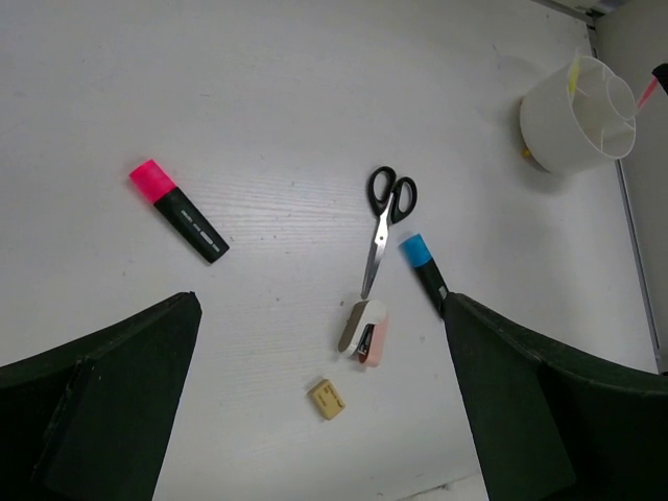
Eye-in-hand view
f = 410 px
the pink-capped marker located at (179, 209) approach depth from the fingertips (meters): 0.177
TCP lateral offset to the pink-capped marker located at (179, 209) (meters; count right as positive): -0.133
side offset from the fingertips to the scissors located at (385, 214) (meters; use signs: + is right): 0.062
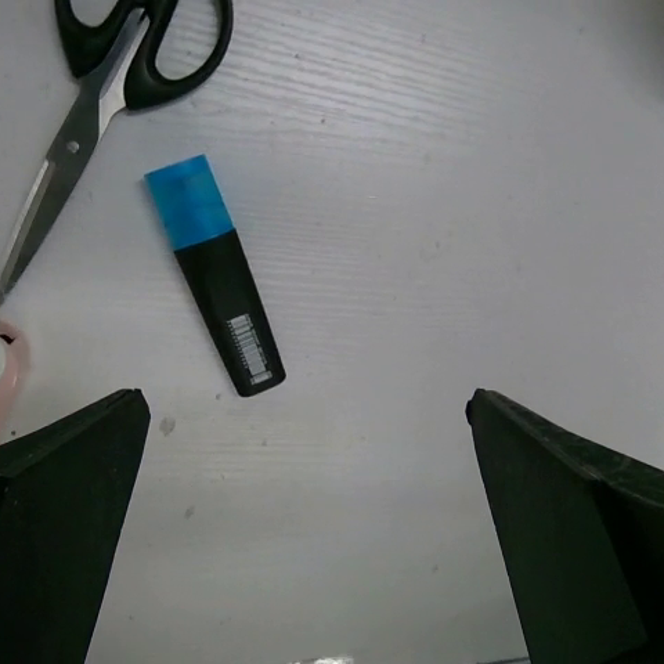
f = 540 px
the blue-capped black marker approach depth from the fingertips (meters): 0.080
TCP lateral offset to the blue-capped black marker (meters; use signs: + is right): -0.041
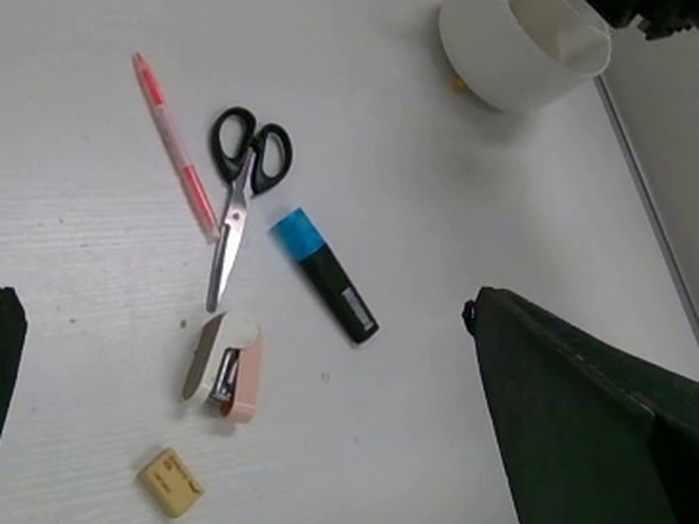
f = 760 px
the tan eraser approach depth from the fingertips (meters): 0.070
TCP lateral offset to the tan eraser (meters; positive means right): -0.054
